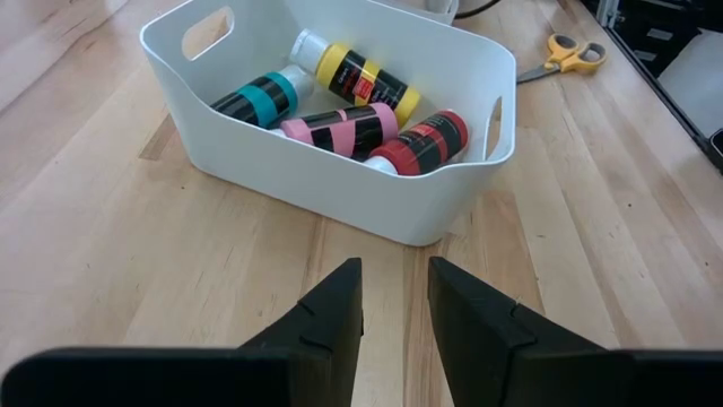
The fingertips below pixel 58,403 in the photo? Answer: No.
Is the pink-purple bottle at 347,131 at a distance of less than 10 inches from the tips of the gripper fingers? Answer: Yes.
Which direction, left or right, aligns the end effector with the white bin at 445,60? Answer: It's right for the white bin at 445,60.
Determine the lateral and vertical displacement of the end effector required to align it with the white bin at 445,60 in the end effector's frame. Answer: Move the gripper 1.9 inches right and 2.6 inches up.
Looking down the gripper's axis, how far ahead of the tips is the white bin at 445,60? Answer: 7.3 inches or so.
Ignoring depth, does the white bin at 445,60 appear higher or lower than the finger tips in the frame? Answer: The white bin at 445,60 is higher in the frame.
